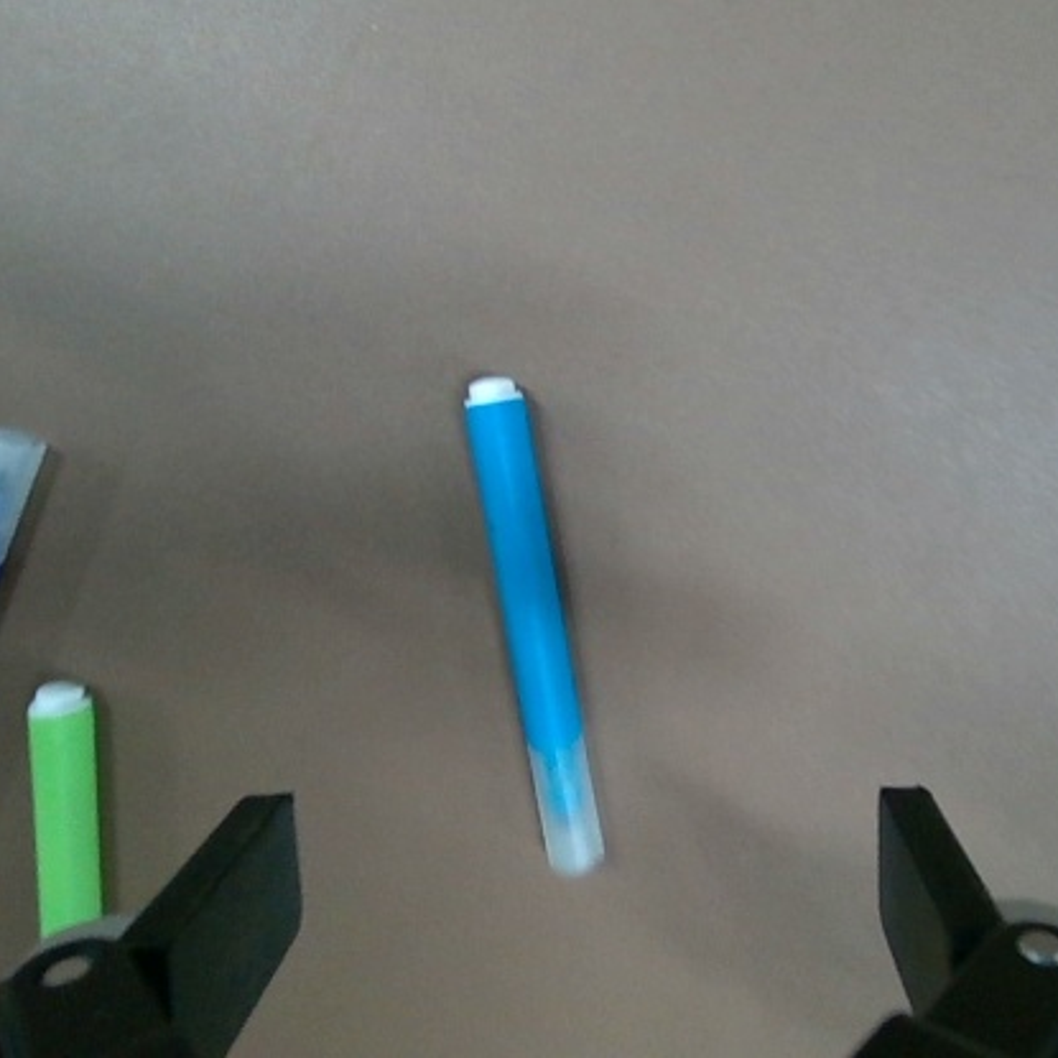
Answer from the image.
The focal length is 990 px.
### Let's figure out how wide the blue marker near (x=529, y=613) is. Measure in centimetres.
1.6 centimetres

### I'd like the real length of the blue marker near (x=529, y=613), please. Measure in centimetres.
13.6 centimetres

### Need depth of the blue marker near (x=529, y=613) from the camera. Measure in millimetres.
258 millimetres

